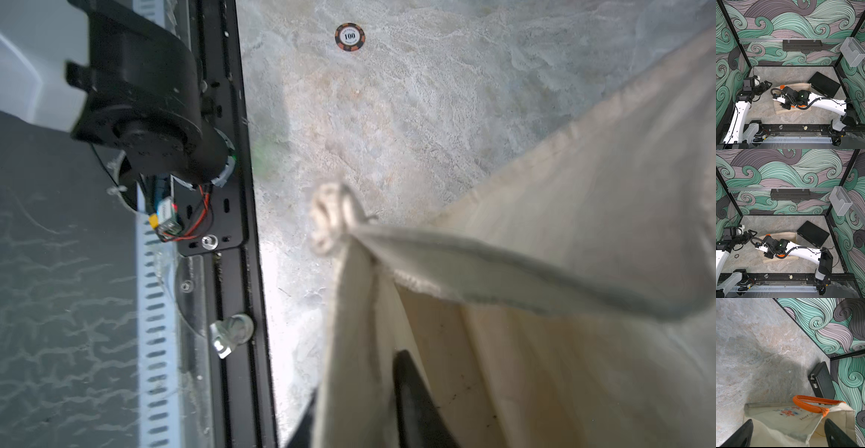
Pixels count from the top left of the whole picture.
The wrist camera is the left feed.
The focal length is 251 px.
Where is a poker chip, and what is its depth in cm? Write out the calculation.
Location: (349, 36)
Opposite edges: (334, 37), (365, 37)
Apparent span = 365 - 334 = 31 px
Physical span ≈ 4.2 cm
Depth = focal length × physical span / apparent span = 251 × 4.2 / 31 = 34.0 cm
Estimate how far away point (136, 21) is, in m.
0.169
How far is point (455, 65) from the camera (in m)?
0.347
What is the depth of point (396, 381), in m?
0.078
